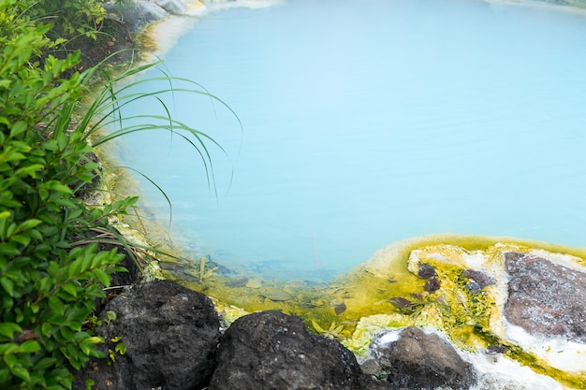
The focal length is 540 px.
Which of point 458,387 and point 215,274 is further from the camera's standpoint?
point 215,274

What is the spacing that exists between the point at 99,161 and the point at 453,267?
2003 millimetres

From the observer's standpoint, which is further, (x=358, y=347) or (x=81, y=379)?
(x=358, y=347)

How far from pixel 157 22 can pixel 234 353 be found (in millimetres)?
4991

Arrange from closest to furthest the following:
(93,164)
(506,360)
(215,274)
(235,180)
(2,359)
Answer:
1. (2,359)
2. (93,164)
3. (506,360)
4. (215,274)
5. (235,180)

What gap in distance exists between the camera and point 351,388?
1.67 metres

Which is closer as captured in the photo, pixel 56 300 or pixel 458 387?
pixel 56 300

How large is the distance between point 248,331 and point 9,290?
30.2 inches

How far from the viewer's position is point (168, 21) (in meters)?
6.01

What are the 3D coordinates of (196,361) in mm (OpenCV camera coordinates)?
(-307, 528, 1713)

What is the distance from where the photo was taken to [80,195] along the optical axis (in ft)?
8.29

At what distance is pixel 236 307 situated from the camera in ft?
7.26

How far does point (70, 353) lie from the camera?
54.9 inches

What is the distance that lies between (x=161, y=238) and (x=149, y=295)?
79 cm

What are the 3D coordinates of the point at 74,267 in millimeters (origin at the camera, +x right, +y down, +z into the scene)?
(-514, 170, 1272)

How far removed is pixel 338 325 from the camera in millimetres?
2156

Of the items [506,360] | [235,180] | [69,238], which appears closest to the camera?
[69,238]

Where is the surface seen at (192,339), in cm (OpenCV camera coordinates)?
(-32, 47, 175)

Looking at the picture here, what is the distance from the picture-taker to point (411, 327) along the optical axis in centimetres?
207

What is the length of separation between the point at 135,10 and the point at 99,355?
4.82m

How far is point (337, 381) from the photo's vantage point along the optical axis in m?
1.65

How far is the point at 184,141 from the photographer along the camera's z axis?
3.65 m

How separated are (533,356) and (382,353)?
0.59 meters
